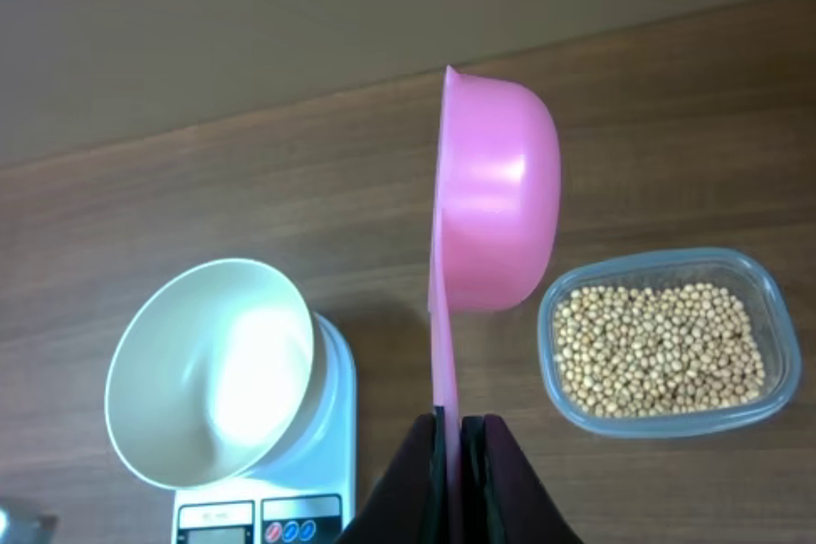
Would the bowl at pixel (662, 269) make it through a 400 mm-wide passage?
Yes
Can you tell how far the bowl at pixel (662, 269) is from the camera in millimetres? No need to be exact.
385 mm
